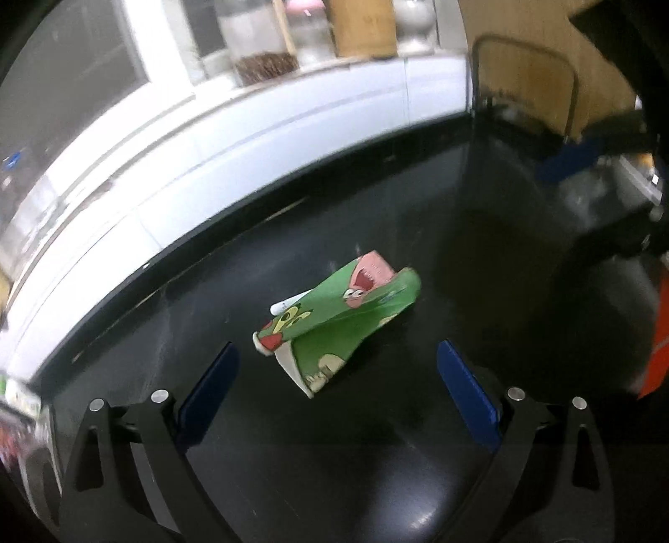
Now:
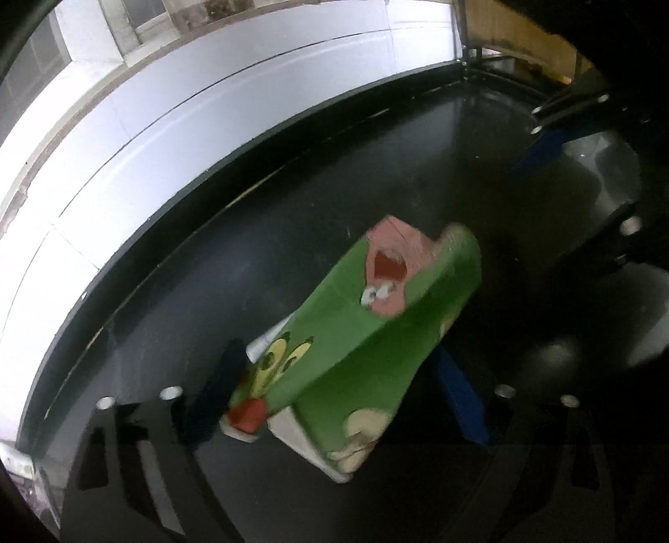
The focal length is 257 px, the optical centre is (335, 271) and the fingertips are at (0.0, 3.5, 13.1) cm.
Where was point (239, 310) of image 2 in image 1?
[268, 289]
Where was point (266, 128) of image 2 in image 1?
[302, 165]
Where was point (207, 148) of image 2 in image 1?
[258, 176]
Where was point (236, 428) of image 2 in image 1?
[262, 344]
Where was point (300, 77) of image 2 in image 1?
[329, 126]
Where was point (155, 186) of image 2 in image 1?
[216, 197]
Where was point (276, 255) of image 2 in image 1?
[297, 258]
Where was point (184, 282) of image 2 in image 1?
[229, 268]
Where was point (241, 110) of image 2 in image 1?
[284, 151]
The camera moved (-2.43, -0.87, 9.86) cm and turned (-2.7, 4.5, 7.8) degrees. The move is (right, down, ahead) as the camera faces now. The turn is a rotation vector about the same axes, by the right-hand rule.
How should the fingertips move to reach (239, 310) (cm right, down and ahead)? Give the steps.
Match in image 1: (268, 289)
Lens distortion: small
With the camera's turn undone = (268, 289) rotated by (2.7, -4.5, -7.8) degrees = (249, 288)
Shift in y = 288 − 310 = -22 px
Pixels from centre = 288 − 271 = 17 px
Depth = (focal length × move down − pixels from centre × move ahead) ÷ shift = (257 × (-0.87) − 17 × 9.86) ÷ (-22) = (-223.59 − 167.62) ÷ (-22) = -391.21 ÷ (-22) = 17.8 cm
Right of the camera ≈ -7.1 cm
Down from the camera ≈ 2.8 cm
From the fingertips = (right, down, depth) − fingertips = (-7.1, 2.8, 17.8) − (0.0, 3.5, 13.1) = (-7.1, -0.7, 4.7) cm
If I closed now, would that point be between the fingertips? no
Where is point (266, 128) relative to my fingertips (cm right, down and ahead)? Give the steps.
Match in image 1: (302, 165)
Lens distortion: too large to triangulate
Depth by eye ≈ 23.2 cm
Right of the camera ≈ -7.2 cm
Down from the camera ≈ -14.9 cm
From the fingertips = (right, down, depth) − fingertips = (-7.2, -14.9, 23.2) − (0.0, 3.5, 13.1) = (-7.2, -18.4, 10.1) cm
If I closed now, would that point be between the fingertips? no
